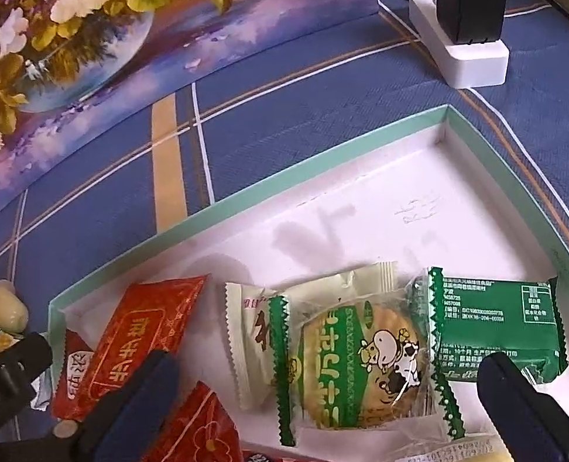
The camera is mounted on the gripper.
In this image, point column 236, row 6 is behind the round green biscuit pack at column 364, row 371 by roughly 157 mm.
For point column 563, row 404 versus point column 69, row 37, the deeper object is point column 69, row 37.
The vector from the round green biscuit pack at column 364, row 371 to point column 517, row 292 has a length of 79 mm.
